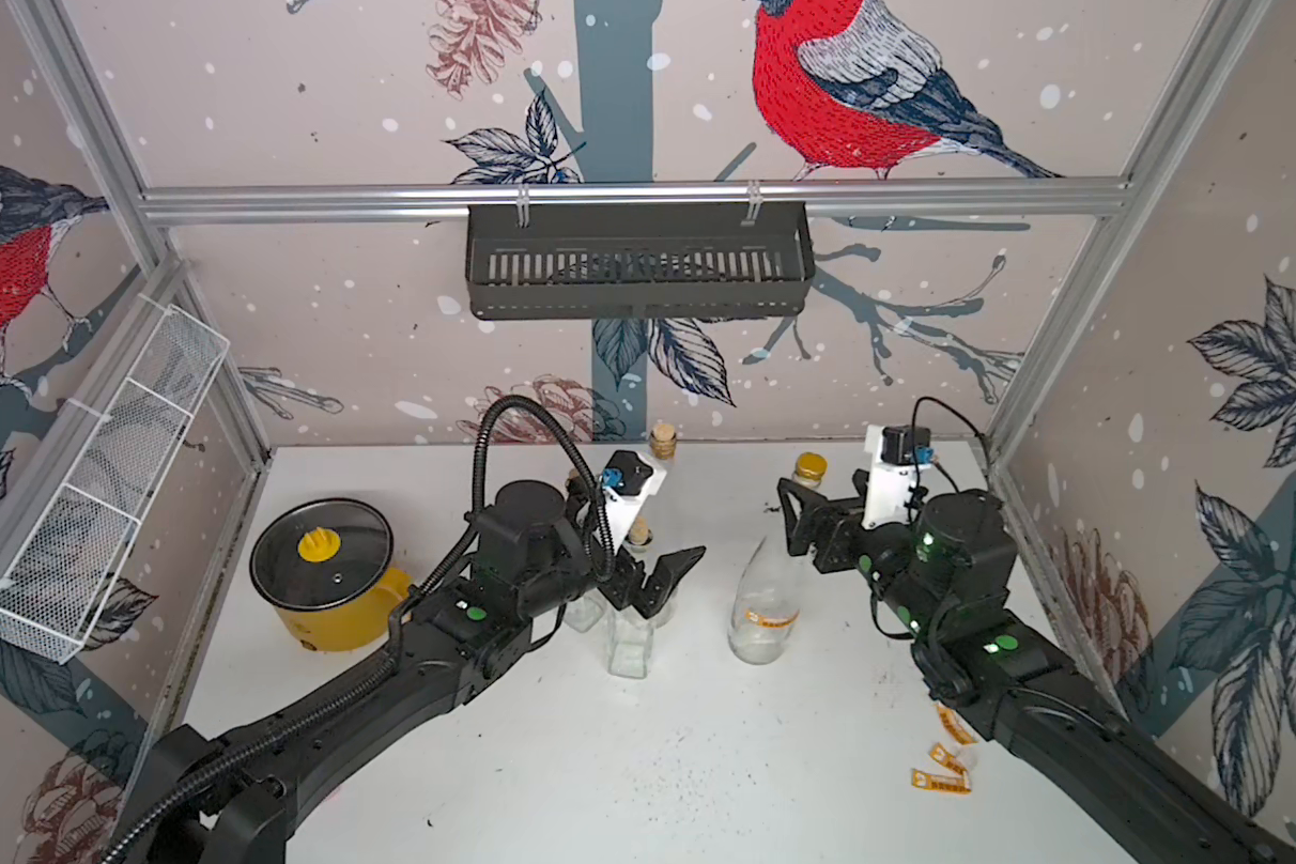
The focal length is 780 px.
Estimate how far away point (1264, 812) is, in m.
0.773
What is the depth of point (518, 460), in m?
1.260
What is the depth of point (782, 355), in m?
1.158
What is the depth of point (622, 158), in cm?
94.0
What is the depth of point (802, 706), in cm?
95.2
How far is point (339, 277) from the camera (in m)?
1.053
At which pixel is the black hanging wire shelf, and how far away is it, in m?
(519, 268), 0.949 m
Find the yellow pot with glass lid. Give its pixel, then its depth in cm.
(326, 572), 92.4 cm
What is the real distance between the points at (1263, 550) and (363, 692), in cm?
83.2
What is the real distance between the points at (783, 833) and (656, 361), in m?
0.670
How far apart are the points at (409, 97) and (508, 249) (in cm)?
19.5
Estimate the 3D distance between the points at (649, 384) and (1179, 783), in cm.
84.7
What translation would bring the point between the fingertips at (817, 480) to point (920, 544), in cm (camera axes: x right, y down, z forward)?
2.5, 5.7, -18.3
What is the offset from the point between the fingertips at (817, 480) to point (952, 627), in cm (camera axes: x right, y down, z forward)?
4.9, 12.0, -18.4
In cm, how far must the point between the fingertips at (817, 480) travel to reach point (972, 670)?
26.3
